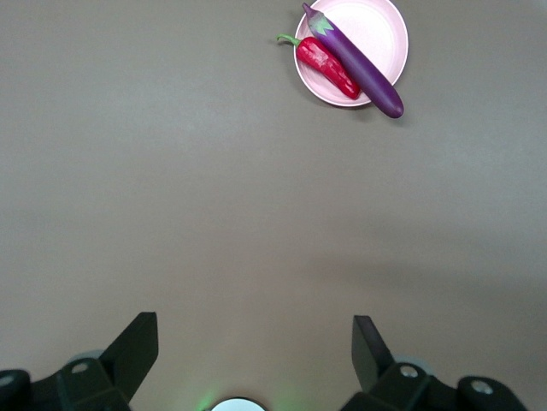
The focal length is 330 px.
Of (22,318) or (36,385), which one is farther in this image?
(22,318)

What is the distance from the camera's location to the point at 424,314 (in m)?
0.664

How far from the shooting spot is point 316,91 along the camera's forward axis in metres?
0.595

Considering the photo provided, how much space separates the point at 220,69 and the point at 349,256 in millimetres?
433

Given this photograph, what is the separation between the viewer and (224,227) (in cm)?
66.0

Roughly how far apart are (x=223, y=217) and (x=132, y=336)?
534 mm

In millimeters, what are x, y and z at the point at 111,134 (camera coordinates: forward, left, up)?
(644, 322, 147)

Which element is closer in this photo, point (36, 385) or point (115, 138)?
point (36, 385)

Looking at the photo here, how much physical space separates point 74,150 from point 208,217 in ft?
0.980

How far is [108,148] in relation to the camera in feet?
2.129

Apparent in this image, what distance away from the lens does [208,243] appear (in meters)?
0.666

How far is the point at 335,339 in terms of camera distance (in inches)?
26.85

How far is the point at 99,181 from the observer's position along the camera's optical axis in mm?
659

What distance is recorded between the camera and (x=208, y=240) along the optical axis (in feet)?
2.183

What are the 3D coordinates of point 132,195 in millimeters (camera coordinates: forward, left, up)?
(660, 288, 27)

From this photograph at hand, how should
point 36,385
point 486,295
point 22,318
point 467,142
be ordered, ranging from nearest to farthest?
point 36,385
point 467,142
point 486,295
point 22,318

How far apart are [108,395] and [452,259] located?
0.684 meters

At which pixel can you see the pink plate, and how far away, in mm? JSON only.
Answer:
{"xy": [376, 35], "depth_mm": 592}
